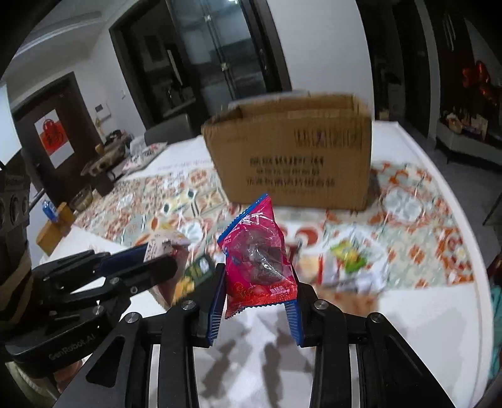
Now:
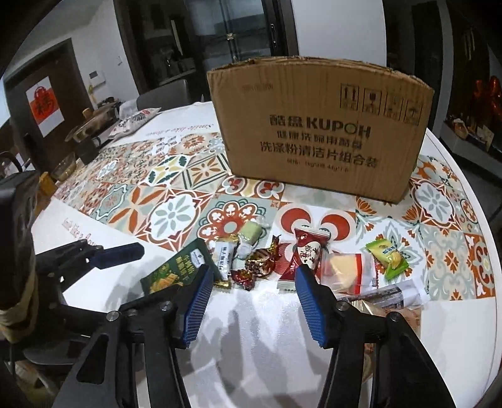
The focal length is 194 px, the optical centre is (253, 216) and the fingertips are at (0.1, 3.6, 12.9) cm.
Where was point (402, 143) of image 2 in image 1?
[351, 165]
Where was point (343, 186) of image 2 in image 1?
[313, 203]
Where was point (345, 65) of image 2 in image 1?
[294, 117]
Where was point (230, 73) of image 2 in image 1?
[216, 130]
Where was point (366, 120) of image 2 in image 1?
[318, 152]
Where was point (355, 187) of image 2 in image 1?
[323, 203]
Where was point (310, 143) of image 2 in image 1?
[281, 175]
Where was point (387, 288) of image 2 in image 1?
[344, 279]
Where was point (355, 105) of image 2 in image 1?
[307, 143]
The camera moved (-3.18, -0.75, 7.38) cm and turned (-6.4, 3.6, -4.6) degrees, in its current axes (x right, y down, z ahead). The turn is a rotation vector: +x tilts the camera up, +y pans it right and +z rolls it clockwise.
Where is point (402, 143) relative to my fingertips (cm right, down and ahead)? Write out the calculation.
Same point in image 1: (351, 165)
Lens distortion: too large to triangulate
Depth: about 13.8 cm
Right of the camera: about 14.5 cm
Down from the camera: about -7.1 cm
From the fingertips = (right, down, depth) - fingertips = (14.5, -7.1, 13.8) - (0.1, 3.6, 12.9) = (14.4, -10.7, 0.9) cm
Is that point where the fingertips would close? no
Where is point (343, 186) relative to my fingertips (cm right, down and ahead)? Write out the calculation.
Same point in image 1: (313, 203)
Lens distortion: too large to triangulate
Depth: about 21.4 cm
Right of the camera: about 10.7 cm
Down from the camera: about -3.6 cm
From the fingertips = (right, down, depth) - fingertips = (10.7, -3.6, 21.4) - (0.1, 3.6, 12.9) = (10.6, -7.2, 8.5) cm
Is that point where the fingertips would close? no
